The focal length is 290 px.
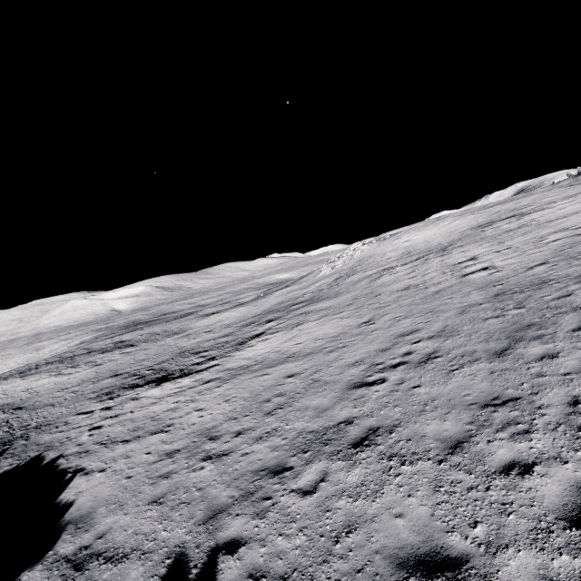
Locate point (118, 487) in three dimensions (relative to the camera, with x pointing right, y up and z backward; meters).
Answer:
(-5.47, -6.25, -9.24)

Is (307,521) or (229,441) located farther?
(229,441)

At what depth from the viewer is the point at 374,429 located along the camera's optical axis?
7.83 meters

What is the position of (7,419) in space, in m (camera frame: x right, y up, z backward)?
(-19.21, -8.79, -19.73)

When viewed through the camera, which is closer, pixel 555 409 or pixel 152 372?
pixel 555 409

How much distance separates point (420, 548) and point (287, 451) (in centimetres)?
417

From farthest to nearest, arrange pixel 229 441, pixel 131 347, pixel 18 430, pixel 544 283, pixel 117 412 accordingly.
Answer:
1. pixel 131 347
2. pixel 18 430
3. pixel 117 412
4. pixel 544 283
5. pixel 229 441

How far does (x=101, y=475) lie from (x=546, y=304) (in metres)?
17.1

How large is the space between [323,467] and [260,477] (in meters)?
1.78

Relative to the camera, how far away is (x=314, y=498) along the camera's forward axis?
6453 millimetres

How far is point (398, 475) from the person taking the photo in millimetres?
6238

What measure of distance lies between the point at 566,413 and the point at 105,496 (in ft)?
40.9

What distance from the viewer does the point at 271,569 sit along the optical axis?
5277mm

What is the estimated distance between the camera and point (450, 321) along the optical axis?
12312mm

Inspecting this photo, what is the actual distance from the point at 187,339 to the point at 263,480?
2609cm

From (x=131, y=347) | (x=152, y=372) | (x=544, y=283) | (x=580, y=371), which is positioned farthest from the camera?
(x=131, y=347)

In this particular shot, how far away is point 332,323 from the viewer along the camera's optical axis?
18.4 metres

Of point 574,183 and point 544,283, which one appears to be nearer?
point 544,283

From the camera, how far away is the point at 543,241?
17.4m

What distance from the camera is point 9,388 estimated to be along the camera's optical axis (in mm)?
29531

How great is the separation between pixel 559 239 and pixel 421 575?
19408mm

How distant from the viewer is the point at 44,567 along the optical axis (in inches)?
272

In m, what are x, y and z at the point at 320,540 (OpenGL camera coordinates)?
(0.58, -4.75, -5.52)
